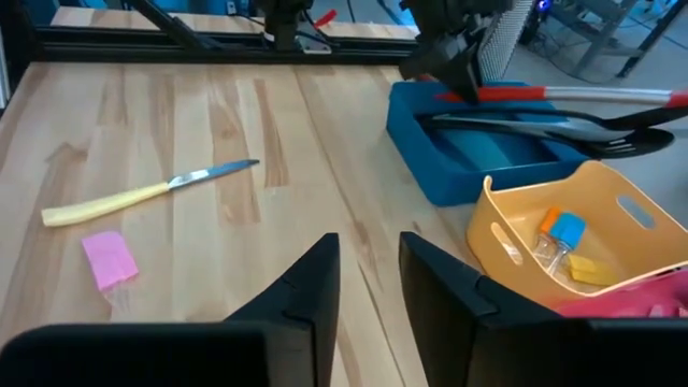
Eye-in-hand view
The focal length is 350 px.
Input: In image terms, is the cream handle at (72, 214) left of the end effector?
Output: yes
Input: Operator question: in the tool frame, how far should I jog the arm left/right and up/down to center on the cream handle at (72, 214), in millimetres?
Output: left: 268, down: 81
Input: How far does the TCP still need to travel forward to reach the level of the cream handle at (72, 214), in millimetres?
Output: 204
